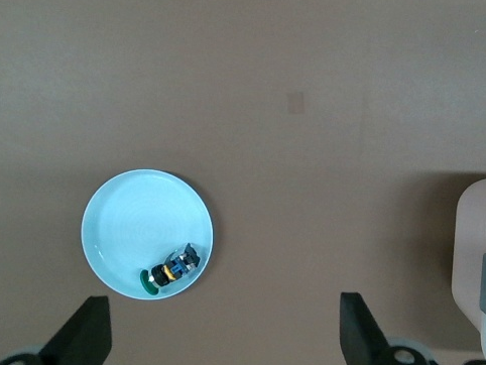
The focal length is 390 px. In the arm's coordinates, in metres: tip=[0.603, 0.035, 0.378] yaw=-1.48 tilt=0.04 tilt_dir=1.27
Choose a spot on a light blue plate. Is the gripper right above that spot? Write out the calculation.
Light blue plate: at (144, 213)
Spot straight below the gripper: (255, 178)
Gap right in the picture ≈ -0.160 m
Gap up in the picture ≈ -0.046 m
Picture right, in the arm's axes = (cos(yaw), sin(yaw)) = (cos(-1.48), sin(-1.48)) = (0.091, -0.996)
Picture up, in the arm's axes = (-sin(yaw), cos(yaw)) = (0.996, 0.091)
Move = gap right * picture right + gap up * picture up = -0.160 * (0.091, -0.996) + (-0.046) * (0.996, 0.091) = (-0.060, 0.155) m
Target = tip + move = (0.603, 0.035) + (-0.060, 0.155) = (0.543, 0.190) m
Length of the move = sqrt((-0.060)^2 + 0.155^2) = 0.166 m
Lined up (within 0.02 m)? 0.166 >= 0.02, so no
